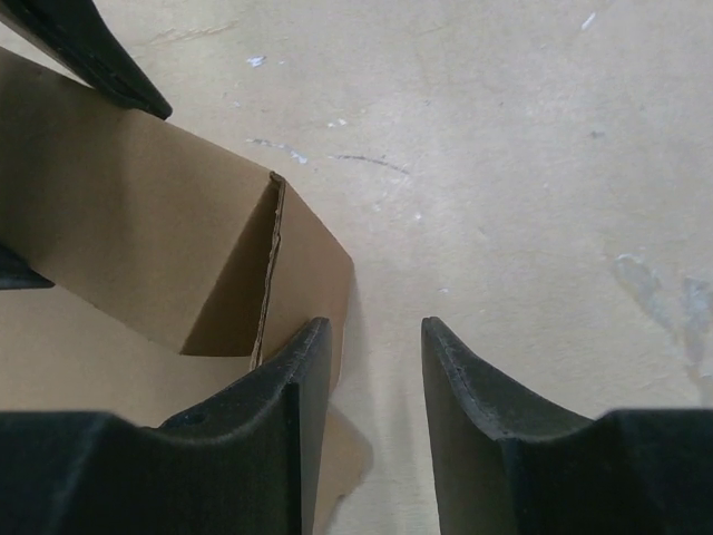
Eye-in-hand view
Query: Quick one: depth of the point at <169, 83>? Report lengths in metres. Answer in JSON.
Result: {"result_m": 0.237}
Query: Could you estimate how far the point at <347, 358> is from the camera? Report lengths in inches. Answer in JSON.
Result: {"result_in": 7.8}
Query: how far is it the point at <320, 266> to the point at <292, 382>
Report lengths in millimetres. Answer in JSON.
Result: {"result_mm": 73}
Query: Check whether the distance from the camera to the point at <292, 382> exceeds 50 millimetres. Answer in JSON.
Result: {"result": true}
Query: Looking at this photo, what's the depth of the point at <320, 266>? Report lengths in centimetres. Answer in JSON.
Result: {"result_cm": 16.1}
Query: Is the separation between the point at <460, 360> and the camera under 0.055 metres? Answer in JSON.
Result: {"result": false}
